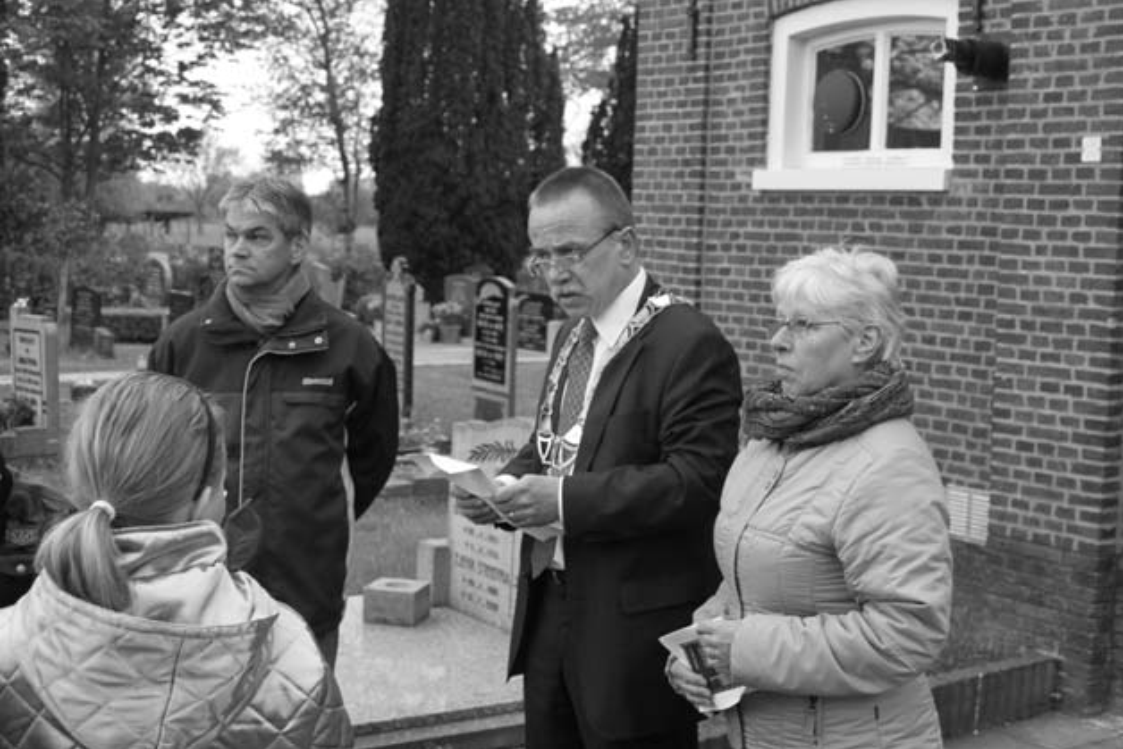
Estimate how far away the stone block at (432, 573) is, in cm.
748.4
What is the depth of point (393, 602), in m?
7.06
